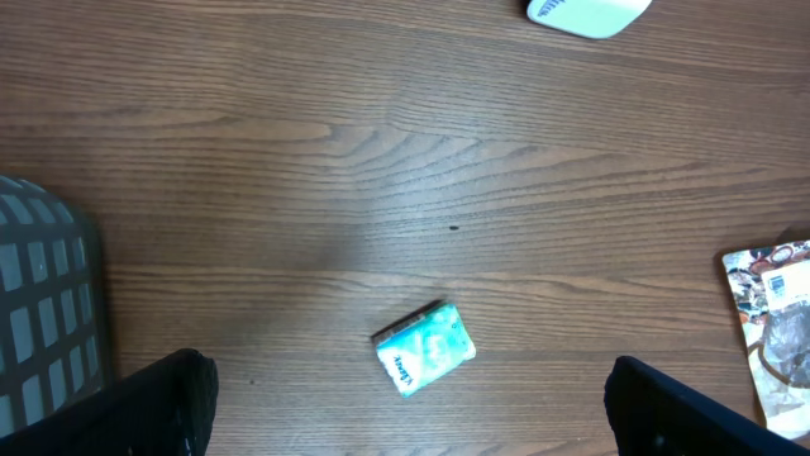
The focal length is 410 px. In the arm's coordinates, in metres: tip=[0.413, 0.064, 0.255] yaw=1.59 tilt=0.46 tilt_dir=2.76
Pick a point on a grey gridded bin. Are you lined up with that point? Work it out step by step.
Grey gridded bin: at (37, 304)
Where the gripper would land: (349, 256)
Gap right in the picture ≈ -0.173 m
Gap up in the picture ≈ -0.013 m
Picture right, in the arm's axes = (cos(yaw), sin(yaw)) = (cos(1.59), sin(1.59)) = (-0.019, 1.000)
Picture up, in the arm's axes = (-sin(yaw), cos(yaw)) = (-1.000, -0.019)
Move = gap right × picture right + gap up × picture up = -0.173 × (-0.019, 1.000) + (-0.013) × (-1.000, -0.019) = (0.016, -0.173) m
Target = tip + move = (0.413, 0.064) + (0.016, -0.173) = (0.429, -0.109) m
Length of the move = √(0.016² + (-0.173)²) = 0.174 m
Lined up (within 0.02 m)? 0.174 ≥ 0.02, so no
